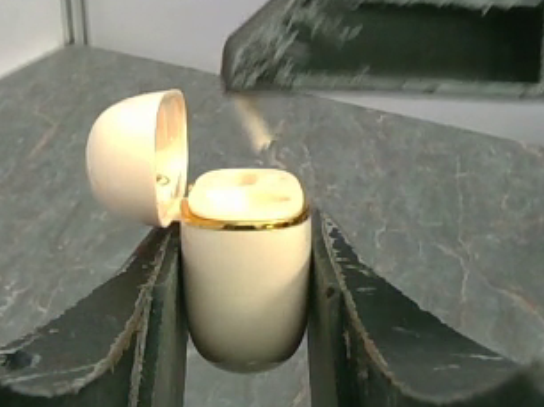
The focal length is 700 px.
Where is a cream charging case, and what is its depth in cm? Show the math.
Location: (246, 224)
Edge pixels: (135, 96), (299, 342)
Apparent size = sqrt((299 - 135)**2 + (342 - 96)**2) = 296 px
Real size ~ 5.0 cm
Depth = focal length * real size / apparent size = 700 * 5.0 / 296 = 11.8 cm
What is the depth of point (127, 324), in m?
0.089
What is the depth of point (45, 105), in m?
0.834
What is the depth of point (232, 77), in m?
0.179
